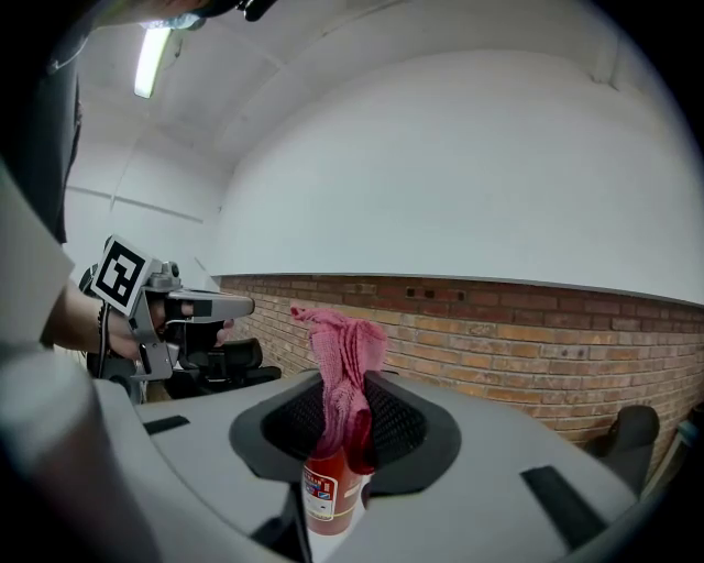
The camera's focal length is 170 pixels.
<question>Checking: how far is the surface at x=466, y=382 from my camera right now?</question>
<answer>20 inches</answer>
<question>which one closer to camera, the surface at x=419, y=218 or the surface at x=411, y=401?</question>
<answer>The surface at x=411, y=401</answer>
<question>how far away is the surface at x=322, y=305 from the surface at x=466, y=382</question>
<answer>30 inches</answer>
